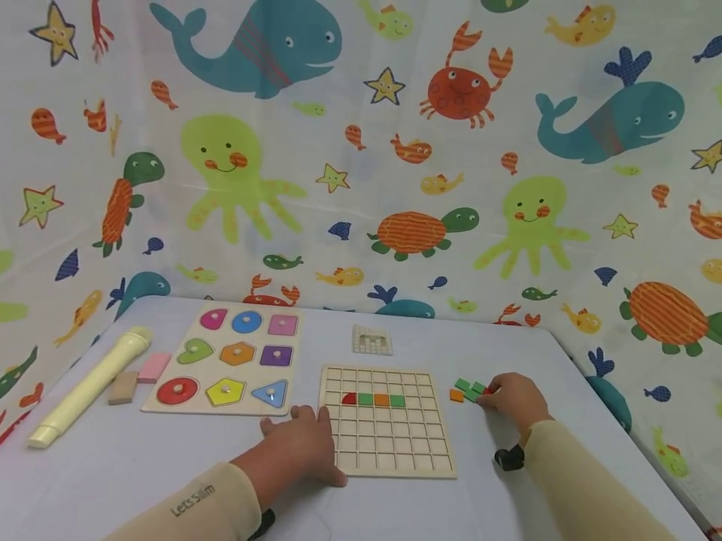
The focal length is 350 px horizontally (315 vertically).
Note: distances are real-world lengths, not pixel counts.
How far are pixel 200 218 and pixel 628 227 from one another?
87.9cm

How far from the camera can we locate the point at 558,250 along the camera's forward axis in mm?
778

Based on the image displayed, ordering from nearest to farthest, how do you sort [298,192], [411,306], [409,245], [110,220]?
[110,220] < [298,192] < [409,245] < [411,306]

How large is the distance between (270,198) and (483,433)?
619 millimetres

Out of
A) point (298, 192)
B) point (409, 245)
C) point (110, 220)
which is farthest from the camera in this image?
point (409, 245)

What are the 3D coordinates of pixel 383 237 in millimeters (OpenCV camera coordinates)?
(49, -78, 743)

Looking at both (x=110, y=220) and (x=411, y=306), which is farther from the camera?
(x=411, y=306)

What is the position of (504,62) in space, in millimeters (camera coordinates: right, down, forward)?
(235, -376, 562)

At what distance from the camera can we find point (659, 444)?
1.947ft

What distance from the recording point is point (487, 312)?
2.872ft

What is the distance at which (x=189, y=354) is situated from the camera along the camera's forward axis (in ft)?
2.197

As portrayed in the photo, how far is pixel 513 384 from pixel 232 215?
0.642 metres

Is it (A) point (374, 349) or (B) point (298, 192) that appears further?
(A) point (374, 349)

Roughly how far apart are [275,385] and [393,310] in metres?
0.358

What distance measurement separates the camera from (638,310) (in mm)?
667

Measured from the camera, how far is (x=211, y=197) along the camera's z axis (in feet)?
2.297

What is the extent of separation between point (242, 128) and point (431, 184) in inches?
14.17

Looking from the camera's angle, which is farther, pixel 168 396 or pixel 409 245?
pixel 409 245

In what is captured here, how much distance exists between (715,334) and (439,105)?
24.74 inches

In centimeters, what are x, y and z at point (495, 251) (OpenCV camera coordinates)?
(30.4, -4.9, 77.8)

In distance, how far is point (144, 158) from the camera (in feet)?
2.166

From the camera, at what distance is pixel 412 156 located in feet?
2.117

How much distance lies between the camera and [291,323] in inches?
30.84
